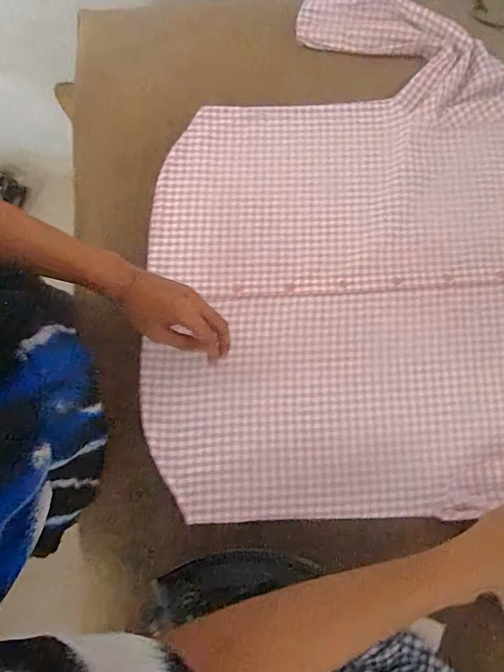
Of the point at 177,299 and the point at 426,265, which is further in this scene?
the point at 426,265

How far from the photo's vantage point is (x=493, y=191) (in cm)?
62.6

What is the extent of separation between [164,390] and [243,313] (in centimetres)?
15.1

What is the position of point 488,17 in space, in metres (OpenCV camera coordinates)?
(0.404, -0.542, 0.693)

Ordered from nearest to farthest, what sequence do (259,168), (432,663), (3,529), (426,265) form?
(3,529) < (432,663) < (426,265) < (259,168)

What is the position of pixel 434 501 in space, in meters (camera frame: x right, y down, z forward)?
(0.236, 0.213, 0.534)

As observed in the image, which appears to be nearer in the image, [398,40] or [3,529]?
[3,529]

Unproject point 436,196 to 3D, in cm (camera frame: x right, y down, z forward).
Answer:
(28.5, -21.4, 63.6)

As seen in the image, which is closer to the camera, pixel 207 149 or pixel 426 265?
pixel 426 265

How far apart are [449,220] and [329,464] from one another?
40.2cm

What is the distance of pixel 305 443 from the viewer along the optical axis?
58.0 cm

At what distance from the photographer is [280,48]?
0.73 m

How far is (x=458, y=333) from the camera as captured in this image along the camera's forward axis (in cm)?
58.4

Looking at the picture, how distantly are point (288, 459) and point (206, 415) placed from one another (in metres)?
0.13

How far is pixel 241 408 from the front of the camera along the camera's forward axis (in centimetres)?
60.3

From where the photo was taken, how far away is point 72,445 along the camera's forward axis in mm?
510

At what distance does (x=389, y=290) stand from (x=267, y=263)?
18.3 centimetres

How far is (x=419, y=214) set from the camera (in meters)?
0.63

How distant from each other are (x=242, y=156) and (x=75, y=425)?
452 mm

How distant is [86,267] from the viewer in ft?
1.63

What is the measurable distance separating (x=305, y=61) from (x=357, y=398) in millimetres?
564

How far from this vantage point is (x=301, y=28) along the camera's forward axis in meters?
0.71

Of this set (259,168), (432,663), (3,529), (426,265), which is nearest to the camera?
(3,529)
